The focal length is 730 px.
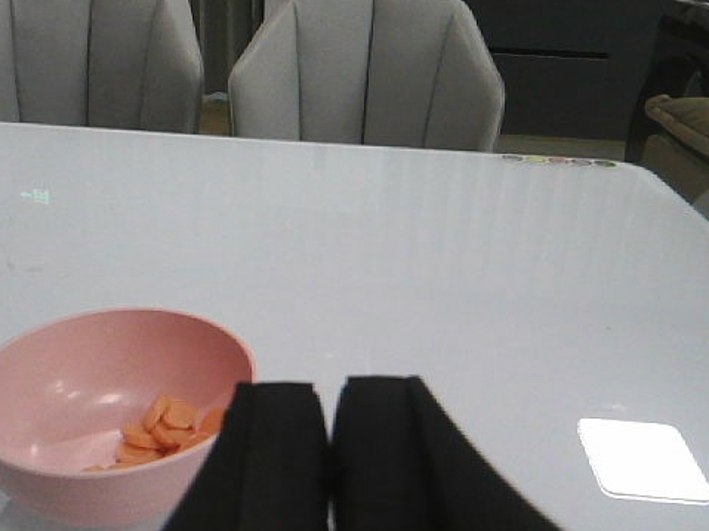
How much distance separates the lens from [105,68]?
1.352 metres

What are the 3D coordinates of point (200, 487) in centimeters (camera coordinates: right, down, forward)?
(-1.9, 2.7, 9.0)

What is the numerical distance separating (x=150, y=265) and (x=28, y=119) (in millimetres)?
942

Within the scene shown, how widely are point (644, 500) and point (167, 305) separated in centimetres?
32.6

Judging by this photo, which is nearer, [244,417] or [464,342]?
[244,417]

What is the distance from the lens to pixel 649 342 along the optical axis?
0.533 metres

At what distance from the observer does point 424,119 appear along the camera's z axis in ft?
4.294

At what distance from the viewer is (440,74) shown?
128.1 centimetres

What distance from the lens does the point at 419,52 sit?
1294mm

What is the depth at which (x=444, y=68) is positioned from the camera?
50.12 inches

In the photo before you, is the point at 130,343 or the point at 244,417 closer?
the point at 244,417

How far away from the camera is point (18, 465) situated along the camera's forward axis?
28.7 cm

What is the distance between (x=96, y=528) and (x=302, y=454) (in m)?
0.280

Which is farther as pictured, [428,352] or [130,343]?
[428,352]

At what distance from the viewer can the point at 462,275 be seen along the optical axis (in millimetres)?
606

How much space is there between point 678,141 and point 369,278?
3.956 feet

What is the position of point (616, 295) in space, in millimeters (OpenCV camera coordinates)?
(207, 23, 596)

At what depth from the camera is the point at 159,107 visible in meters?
1.306

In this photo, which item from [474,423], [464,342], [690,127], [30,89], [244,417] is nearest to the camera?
[244,417]

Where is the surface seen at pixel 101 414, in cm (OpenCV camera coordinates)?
(-13.5, 8.0, 38.8)

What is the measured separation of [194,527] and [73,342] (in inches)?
13.01

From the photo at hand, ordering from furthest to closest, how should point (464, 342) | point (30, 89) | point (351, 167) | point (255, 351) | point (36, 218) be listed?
1. point (30, 89)
2. point (351, 167)
3. point (36, 218)
4. point (464, 342)
5. point (255, 351)

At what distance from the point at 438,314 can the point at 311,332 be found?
0.100m
